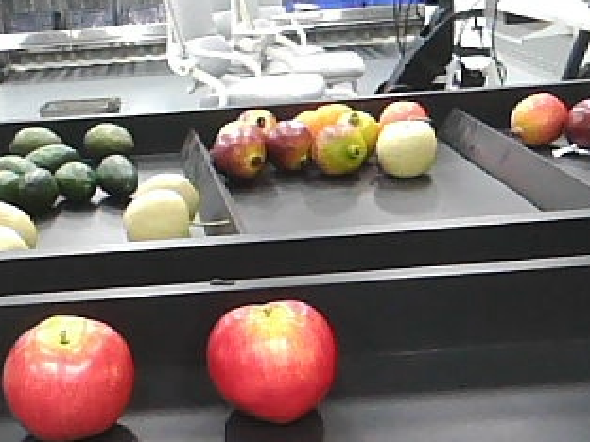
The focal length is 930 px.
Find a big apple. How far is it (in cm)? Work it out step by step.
Location: (67, 371)
Endpoints: (2, 378), (133, 378)
Span in the image = 133 − 2 = 131 px
Real span ≈ 9.6 cm
Depth = focal length × real span ÷ span in the image = 930 × 9.6 ÷ 131 = 68.2 cm
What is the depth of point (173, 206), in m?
1.025
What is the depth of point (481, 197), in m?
1.212
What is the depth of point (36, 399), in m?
0.673
